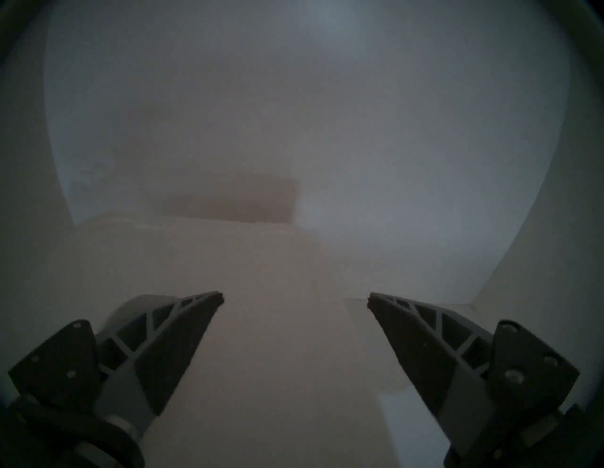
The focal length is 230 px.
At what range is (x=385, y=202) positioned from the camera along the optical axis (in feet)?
1.29

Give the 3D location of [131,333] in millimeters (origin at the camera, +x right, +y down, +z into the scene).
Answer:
(-55, 34, 67)

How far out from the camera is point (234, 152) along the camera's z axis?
35.4 centimetres

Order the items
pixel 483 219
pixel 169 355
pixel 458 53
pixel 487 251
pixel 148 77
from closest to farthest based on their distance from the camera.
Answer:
pixel 169 355
pixel 458 53
pixel 148 77
pixel 483 219
pixel 487 251

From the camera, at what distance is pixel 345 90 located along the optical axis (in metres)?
0.30

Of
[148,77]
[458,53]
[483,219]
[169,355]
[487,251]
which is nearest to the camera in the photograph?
[169,355]

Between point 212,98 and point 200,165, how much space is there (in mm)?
106

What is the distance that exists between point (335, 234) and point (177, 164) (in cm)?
30.2

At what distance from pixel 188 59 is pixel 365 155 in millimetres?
294

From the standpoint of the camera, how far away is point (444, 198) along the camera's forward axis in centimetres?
38.5

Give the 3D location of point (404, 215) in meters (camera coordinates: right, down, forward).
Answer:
(0.191, -0.029, 0.406)

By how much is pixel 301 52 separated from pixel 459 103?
241 millimetres

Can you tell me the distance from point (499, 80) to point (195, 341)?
0.48m

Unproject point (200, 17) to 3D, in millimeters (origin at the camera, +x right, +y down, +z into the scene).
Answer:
(-131, -285, 249)

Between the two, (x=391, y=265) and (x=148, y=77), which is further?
(x=391, y=265)

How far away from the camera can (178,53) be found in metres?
0.28

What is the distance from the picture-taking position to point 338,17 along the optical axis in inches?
9.89

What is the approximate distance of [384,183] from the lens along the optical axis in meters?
0.38

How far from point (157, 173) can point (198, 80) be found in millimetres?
172

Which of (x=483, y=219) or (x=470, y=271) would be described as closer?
(x=483, y=219)

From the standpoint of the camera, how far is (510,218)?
1.313ft

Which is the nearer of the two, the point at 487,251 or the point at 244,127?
the point at 244,127

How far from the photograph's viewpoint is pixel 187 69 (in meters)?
0.29
